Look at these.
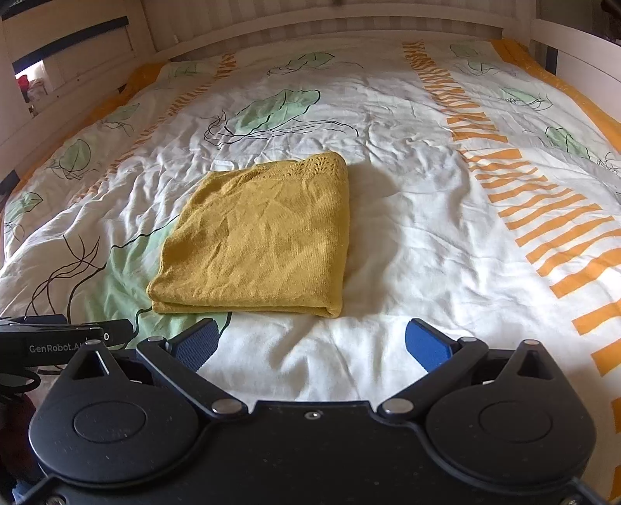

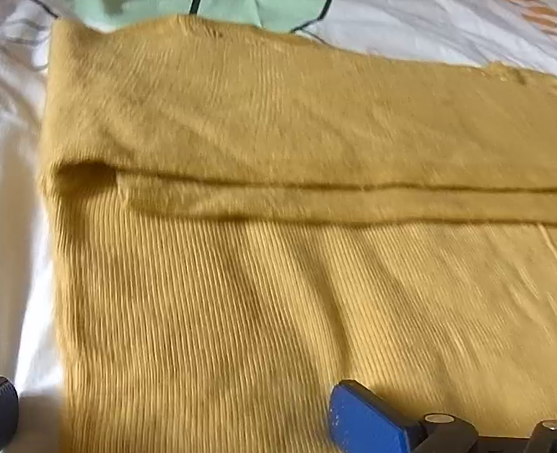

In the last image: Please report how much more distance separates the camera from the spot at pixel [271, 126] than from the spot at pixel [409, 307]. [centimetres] 4.9 cm
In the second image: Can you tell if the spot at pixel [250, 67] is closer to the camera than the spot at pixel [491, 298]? No
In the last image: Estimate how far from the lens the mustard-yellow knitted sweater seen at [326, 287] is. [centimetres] 17.4 cm
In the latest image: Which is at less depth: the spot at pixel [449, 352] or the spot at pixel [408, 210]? The spot at pixel [449, 352]
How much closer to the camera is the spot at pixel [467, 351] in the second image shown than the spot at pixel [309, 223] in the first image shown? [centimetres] 10.5 cm
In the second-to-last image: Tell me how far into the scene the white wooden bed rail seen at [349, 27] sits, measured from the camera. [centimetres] 102.0 cm
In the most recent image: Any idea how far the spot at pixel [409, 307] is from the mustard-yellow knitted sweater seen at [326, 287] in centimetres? 2.9 cm
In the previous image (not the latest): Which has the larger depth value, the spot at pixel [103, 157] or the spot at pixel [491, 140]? The spot at pixel [103, 157]
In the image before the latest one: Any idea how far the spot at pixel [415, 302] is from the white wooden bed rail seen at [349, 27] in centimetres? 134.2 cm
